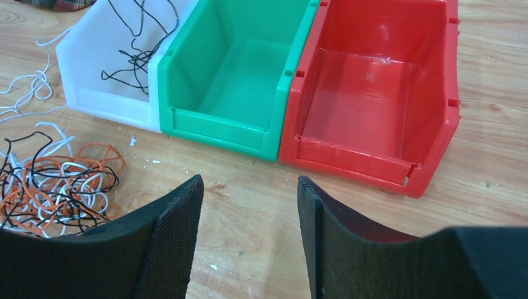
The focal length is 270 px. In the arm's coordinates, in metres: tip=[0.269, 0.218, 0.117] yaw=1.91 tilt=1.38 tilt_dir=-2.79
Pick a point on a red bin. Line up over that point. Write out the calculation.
Red bin: at (373, 110)
Going straight down, the gripper lands at: (268, 227)
Error right in the picture ≈ 0.113 m
Error up in the picture ≈ 0.117 m
Picture right, in the arm's axes = (cos(yaw), sin(yaw)) = (cos(1.91), sin(1.91)) = (-0.333, 0.943)
Picture up, in the arm's axes = (-sin(yaw), cos(yaw)) = (-0.943, -0.333)
Move = error right * picture right + error up * picture up = 0.113 * (-0.333, 0.943) + 0.117 * (-0.943, -0.333) = (-0.148, 0.068) m
Goal = tip + move = (0.269, 0.218) + (-0.148, 0.068) = (0.121, 0.286) m
Distance to move = sqrt((-0.148)^2 + 0.068^2) = 0.163 m
Lined up already (within 0.02 m)? 0.163 >= 0.02, so no
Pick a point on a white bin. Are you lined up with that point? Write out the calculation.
White bin: at (105, 99)
Going straight down, the gripper lands at: (268, 227)
Error right in the picture ≈ -0.163 m
Error up in the picture ≈ 0.122 m
Picture right, in the arm's axes = (cos(yaw), sin(yaw)) = (cos(1.91), sin(1.91)) = (-0.333, 0.943)
Picture up, in the arm's axes = (-sin(yaw), cos(yaw)) = (-0.943, -0.333)
Move = error right * picture right + error up * picture up = -0.163 * (-0.333, 0.943) + 0.122 * (-0.943, -0.333) = (-0.061, -0.194) m
Goal = tip + move = (0.269, 0.218) + (-0.061, -0.194) = (0.208, 0.024) m
Distance to move = sqrt((-0.061)^2 + (-0.194)^2) = 0.203 m
Lined up (within 0.02 m)? 0.203 >= 0.02, so no
